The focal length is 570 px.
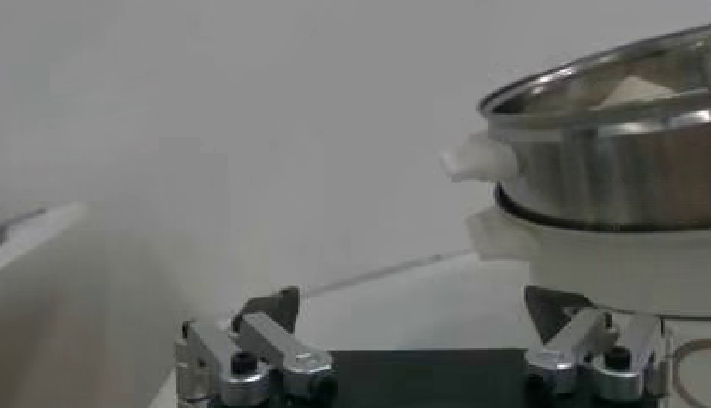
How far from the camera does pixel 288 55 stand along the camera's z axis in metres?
0.70

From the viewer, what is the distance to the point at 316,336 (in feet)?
2.12

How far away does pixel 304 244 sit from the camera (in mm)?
769

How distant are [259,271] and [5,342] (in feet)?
1.26

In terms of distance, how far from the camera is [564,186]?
331 mm

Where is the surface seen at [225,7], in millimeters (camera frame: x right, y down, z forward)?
(-161, -244, 695)

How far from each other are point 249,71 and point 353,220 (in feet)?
0.77

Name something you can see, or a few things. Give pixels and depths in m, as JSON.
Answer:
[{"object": "steel steamer", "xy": [687, 153], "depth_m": 0.274}]

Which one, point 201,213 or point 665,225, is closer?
point 665,225

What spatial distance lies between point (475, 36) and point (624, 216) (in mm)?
430

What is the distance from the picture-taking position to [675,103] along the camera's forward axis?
0.887ft

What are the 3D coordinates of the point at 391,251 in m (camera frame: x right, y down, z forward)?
(0.049, 0.062, 0.763)

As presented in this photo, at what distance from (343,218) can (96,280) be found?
0.36 meters

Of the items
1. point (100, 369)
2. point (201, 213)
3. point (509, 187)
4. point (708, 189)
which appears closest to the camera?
point (708, 189)

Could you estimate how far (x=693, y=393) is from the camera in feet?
1.04

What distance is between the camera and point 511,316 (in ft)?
1.83

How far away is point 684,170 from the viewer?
278 mm

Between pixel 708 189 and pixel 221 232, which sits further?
pixel 221 232
